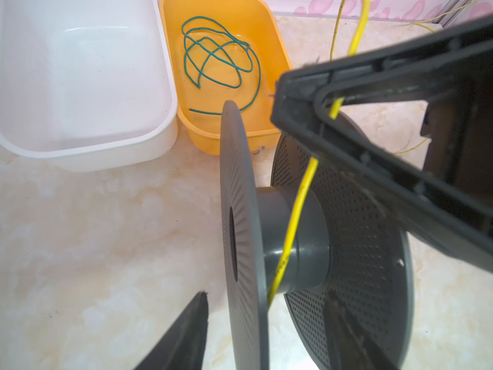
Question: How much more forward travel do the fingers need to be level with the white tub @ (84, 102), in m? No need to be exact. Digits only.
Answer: 0.24

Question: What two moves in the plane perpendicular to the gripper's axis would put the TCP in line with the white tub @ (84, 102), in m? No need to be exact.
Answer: left: 0.24, up: 0.06

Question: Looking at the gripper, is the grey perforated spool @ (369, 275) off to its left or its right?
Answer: right

